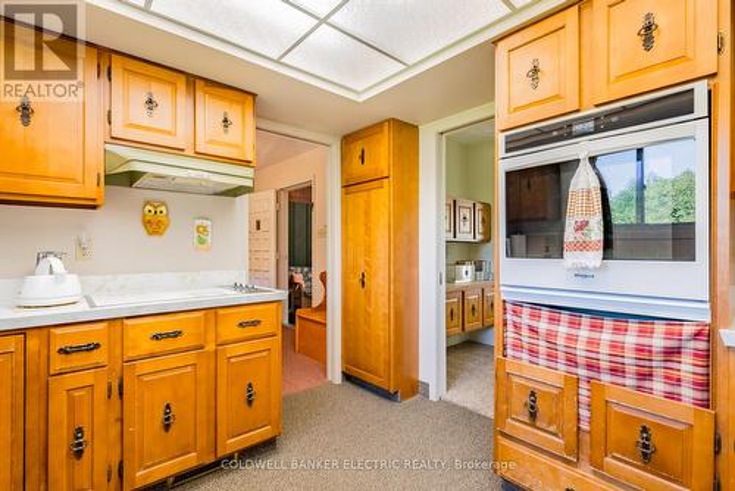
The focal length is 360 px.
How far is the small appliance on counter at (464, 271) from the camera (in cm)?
423.8
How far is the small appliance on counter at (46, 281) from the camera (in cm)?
166.1
